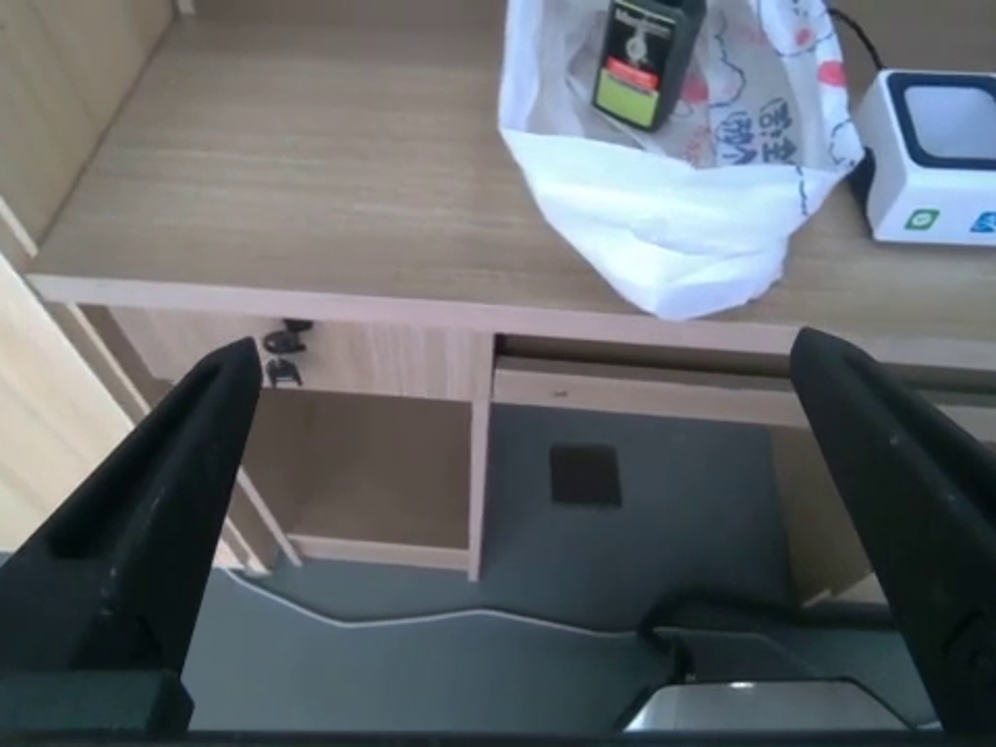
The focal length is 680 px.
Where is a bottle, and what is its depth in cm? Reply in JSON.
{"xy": [650, 86], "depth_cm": 51.9}
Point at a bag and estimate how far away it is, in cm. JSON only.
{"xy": [677, 204], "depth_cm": 41.0}
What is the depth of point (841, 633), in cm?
103.8
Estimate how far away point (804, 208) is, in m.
0.43
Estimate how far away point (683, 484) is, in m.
1.17
